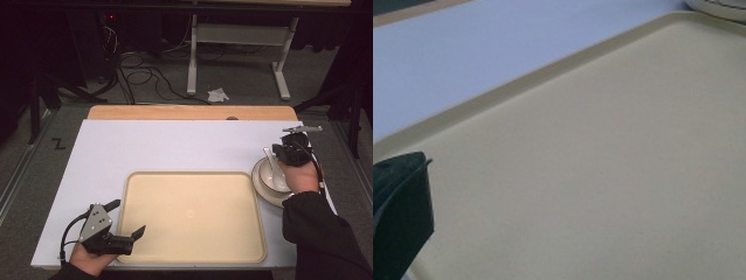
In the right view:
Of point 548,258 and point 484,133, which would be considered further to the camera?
point 484,133

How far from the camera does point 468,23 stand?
1.339 ft

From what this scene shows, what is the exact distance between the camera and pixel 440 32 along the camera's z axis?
1.266 feet

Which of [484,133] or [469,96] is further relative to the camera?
[469,96]

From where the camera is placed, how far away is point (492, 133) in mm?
247

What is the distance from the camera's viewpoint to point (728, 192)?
205mm

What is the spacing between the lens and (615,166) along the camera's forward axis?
22.2cm

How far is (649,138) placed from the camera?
9.57 inches

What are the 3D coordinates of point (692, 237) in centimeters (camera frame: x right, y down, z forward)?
(7.0, 5.2, 18.1)

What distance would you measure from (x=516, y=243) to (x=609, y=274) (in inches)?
1.94

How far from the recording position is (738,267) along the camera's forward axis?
168 mm

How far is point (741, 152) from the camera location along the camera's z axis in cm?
23.2

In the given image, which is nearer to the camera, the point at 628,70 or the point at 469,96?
the point at 469,96

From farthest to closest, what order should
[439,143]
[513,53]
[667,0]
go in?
[667,0] > [513,53] > [439,143]

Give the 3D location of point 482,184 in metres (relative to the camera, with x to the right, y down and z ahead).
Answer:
(-0.046, 0.027, 0.209)

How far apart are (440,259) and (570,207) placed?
0.241 feet

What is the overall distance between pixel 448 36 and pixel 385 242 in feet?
1.152

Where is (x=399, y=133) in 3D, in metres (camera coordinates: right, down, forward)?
(-0.107, -0.004, 0.232)

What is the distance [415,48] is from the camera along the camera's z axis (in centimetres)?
35.5

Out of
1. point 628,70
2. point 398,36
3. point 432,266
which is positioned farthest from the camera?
point 398,36

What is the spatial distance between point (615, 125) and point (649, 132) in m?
0.024

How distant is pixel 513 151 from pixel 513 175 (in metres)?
0.023

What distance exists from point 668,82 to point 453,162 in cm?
19.0
